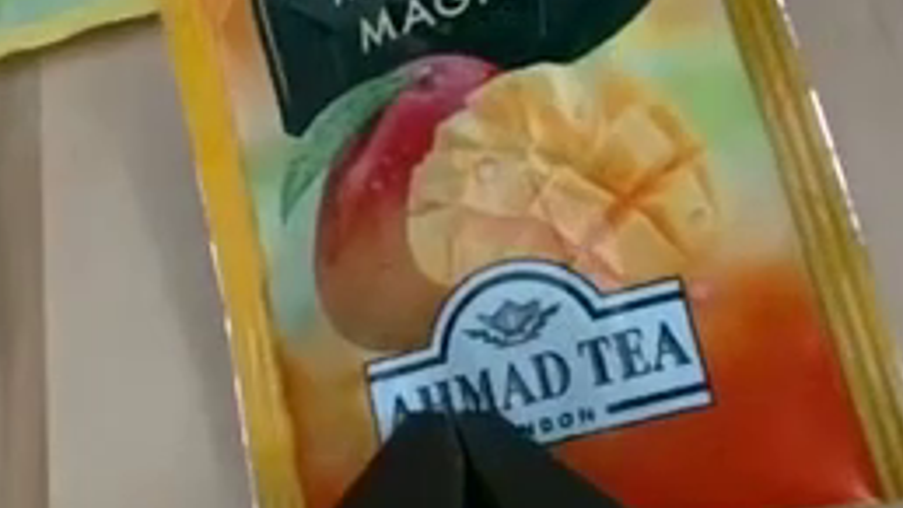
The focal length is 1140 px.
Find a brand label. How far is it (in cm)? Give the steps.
Position in the image: (502, 380)
Edge pixels: (418, 352), (701, 352)
Span in pixels = 701 - 418 = 283 px
Actual span ≈ 2.2 cm
Depth = focal length * actual span / span in pixels = 1140 * 2.2 / 283 = 8.9 cm
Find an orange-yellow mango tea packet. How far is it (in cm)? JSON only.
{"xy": [537, 155], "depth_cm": 9.4}
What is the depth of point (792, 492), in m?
0.081
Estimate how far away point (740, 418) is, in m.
0.084
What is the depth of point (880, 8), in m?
0.090
